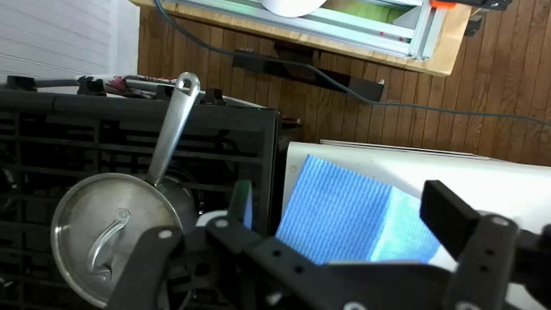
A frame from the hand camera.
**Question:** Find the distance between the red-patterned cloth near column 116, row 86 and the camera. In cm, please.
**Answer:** Approx. 58.9 centimeters

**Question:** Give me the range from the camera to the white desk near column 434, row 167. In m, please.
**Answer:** Approx. 0.491 meters

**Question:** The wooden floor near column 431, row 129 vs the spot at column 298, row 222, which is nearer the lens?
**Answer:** The spot at column 298, row 222

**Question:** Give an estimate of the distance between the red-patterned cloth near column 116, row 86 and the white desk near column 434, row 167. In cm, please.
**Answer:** Approx. 57.2 centimeters

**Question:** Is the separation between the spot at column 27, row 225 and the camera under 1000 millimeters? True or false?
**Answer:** True

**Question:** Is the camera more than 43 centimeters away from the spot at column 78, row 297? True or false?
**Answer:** True

